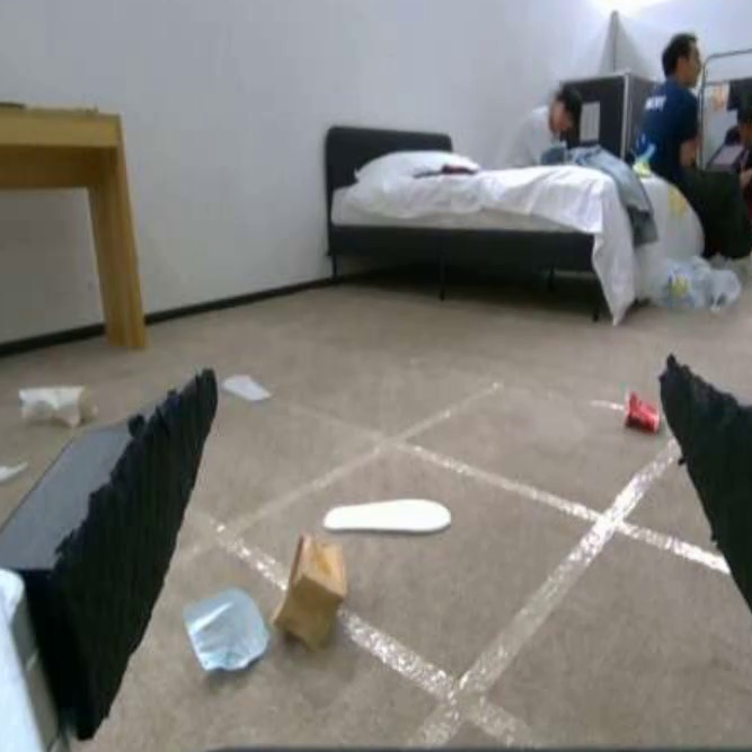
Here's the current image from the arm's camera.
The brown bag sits 83 cm from the camera.
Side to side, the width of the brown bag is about 9 cm.
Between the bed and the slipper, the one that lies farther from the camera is the bed.
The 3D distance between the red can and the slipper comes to 80 cm.
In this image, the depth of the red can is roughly 152 cm.
